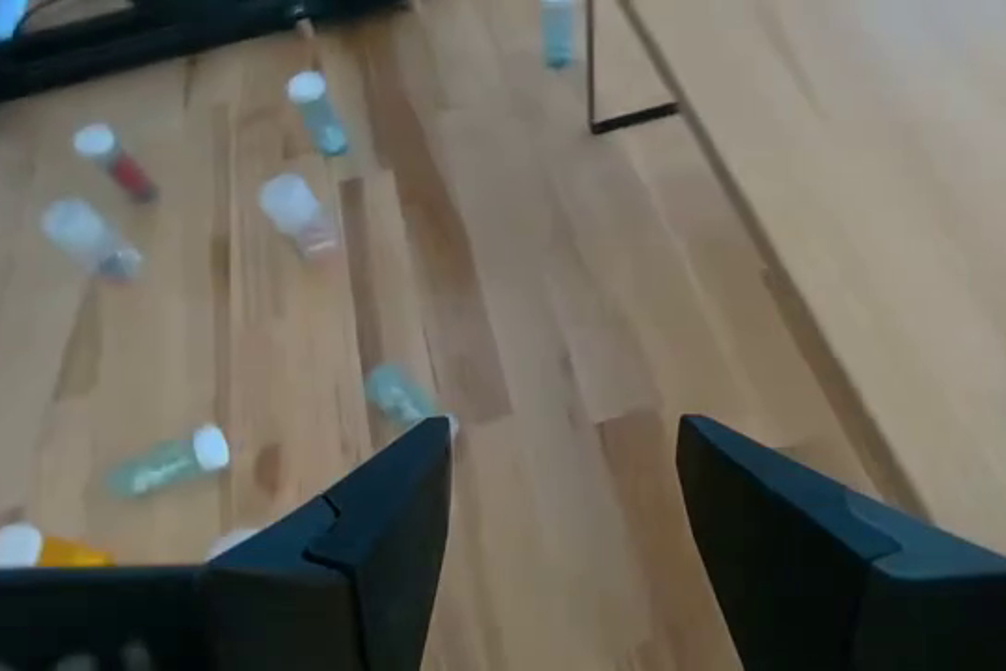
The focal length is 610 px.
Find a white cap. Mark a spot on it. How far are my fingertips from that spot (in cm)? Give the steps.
Where the fingertips would meet: at (577, 440), depth ≈ 10.9 cm
White cap: at (213, 455), depth ≈ 35.6 cm
Ahead = object depth − fingertip depth = 35.6 − 10.9 = 24.7 cm
Right of the fingertips ≈ -19.1 cm
Down from the fingertips ≈ 5.1 cm
Straight-line distance = √(ahead² + right² + down²) = √(24.7² + (-19.1)² + 5.1²) = 31.6 cm
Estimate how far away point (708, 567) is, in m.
0.094
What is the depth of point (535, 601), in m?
0.316
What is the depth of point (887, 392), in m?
0.199
